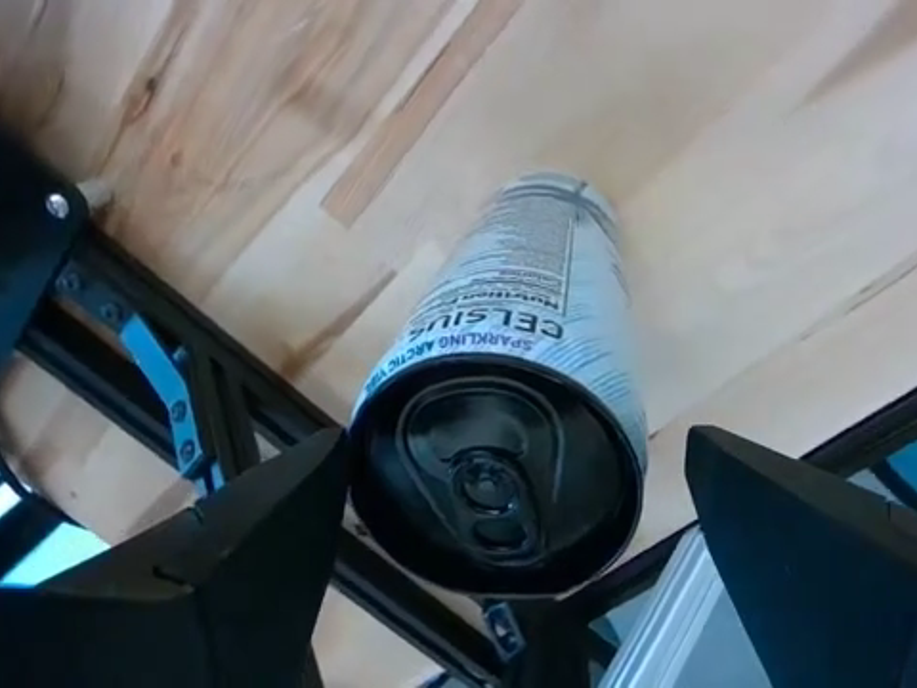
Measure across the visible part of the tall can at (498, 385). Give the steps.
Actual size ~ 4.7 cm
Edges: (364, 389), (633, 381)
Size in the image = sqrt((633 - 364)**2 + (389 - 381)**2) = 269 px
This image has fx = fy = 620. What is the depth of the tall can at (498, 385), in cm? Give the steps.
Depth = focal length * actual size / size in the image = 620 * 4.7 / 269 = 10.8 cm
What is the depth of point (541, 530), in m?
0.112
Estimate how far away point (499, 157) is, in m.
0.236
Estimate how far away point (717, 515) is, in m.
0.096
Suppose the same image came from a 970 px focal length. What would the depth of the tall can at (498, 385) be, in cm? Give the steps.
Depth = focal length * actual size / size in the image = 970 * 4.7 / 269 = 16.9 cm
